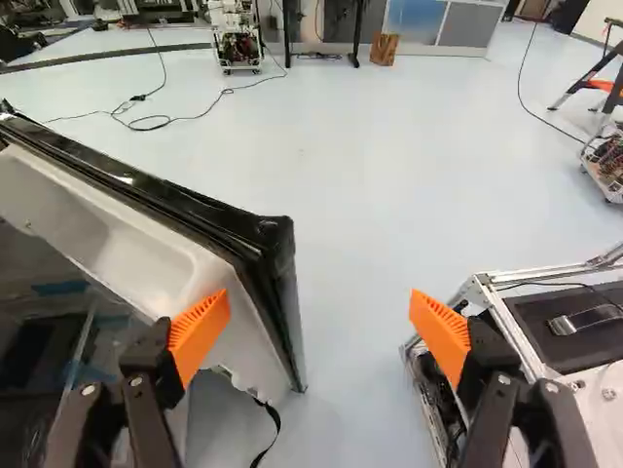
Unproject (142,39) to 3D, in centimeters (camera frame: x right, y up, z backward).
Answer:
(-305.4, 349.0, -381.7)

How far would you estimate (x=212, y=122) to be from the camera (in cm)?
201.9

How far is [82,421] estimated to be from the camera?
0.084 metres

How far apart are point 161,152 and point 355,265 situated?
167.5cm

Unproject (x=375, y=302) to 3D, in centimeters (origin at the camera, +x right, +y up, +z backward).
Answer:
(22.8, -24.8, -98.6)

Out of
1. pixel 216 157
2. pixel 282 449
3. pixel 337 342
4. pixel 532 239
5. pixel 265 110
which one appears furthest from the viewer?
pixel 265 110

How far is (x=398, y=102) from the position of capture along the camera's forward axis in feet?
7.752

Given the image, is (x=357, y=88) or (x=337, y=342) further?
(x=357, y=88)

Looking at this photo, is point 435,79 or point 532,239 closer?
point 532,239

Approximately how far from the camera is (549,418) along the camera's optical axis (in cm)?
8.7

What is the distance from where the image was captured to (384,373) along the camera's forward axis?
813 millimetres

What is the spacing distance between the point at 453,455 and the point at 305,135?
2025mm

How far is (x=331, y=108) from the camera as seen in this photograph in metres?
2.242

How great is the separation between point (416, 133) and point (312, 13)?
2.423 metres

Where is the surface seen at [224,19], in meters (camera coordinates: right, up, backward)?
(-1.031, 2.386, -2.402)

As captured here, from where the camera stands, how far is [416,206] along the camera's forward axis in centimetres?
139.5

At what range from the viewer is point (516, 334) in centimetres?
37.1

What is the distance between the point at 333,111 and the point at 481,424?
8.192 ft

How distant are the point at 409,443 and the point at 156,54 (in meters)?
5.101

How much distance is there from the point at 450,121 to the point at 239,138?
6.170 feet

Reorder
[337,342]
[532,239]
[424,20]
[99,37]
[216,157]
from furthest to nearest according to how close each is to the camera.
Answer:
[99,37], [424,20], [216,157], [532,239], [337,342]

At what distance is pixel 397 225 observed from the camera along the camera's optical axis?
1.286m
